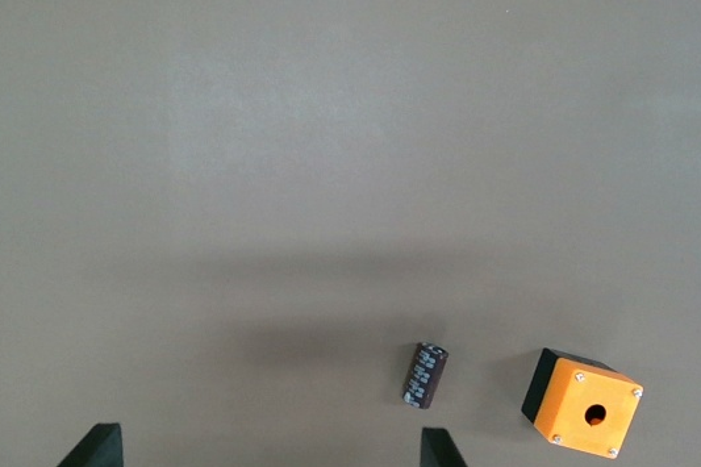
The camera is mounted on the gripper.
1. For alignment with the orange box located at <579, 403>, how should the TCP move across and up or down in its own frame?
Right: 27.0 cm / down: 11.7 cm
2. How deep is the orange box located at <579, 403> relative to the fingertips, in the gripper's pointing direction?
About 30.2 cm
